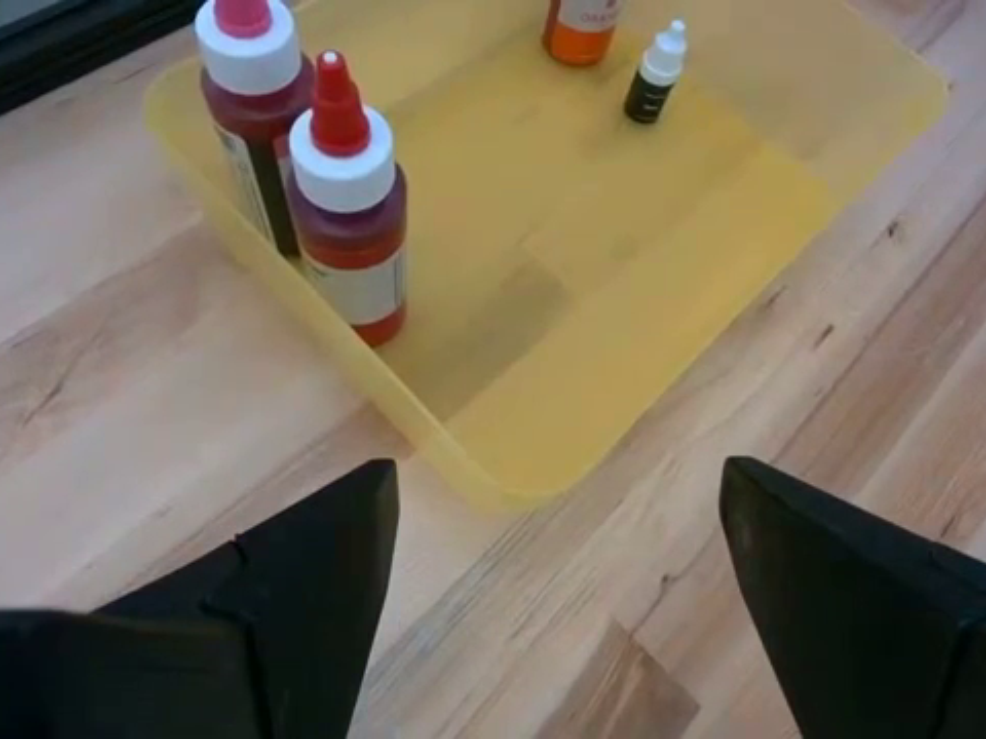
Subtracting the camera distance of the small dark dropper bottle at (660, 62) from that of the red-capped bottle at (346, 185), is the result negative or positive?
negative
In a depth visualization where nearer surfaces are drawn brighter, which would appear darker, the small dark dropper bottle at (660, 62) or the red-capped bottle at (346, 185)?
the small dark dropper bottle
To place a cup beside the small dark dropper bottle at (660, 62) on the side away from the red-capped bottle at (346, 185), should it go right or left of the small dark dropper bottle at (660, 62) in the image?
right
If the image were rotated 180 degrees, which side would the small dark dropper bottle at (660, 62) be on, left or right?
left
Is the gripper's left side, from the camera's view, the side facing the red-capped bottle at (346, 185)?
yes
